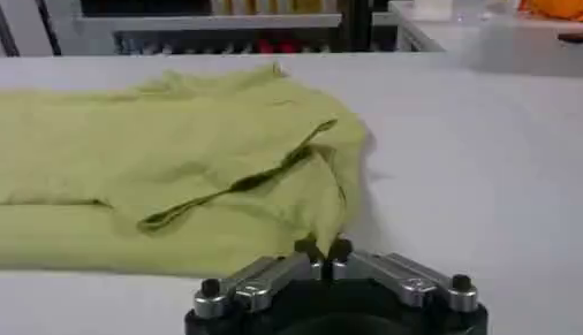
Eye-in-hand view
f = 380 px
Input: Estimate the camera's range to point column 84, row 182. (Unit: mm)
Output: Roughly 303 mm.
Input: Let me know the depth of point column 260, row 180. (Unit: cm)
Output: Somewhere near 29.4 cm.
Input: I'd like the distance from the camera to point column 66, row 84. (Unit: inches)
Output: Approximately 20.7 in.
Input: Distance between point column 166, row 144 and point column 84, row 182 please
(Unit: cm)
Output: Estimated: 7.5 cm.
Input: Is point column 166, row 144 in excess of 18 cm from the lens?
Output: Yep.
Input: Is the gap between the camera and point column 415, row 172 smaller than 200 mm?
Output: Nope.
